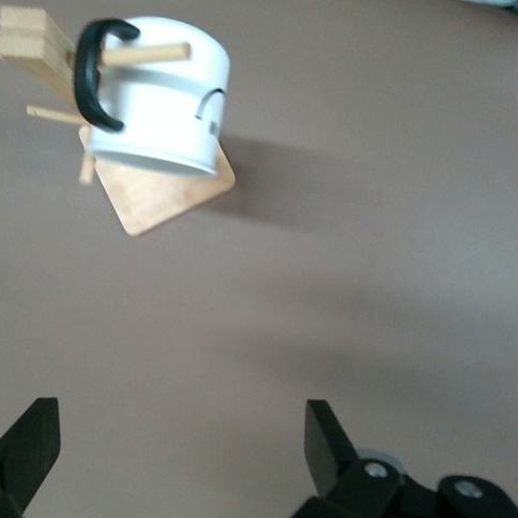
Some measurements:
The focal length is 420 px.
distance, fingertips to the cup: 18.2 cm
